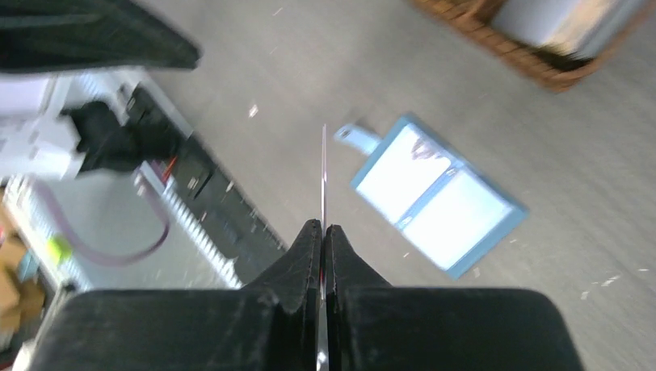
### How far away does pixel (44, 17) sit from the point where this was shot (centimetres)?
12 cm

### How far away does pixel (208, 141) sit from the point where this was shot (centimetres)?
52 cm

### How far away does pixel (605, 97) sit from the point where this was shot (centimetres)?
29 cm

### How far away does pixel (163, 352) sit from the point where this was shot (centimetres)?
3 cm

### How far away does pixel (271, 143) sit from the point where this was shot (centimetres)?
46 cm

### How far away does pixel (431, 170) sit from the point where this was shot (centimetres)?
37 cm

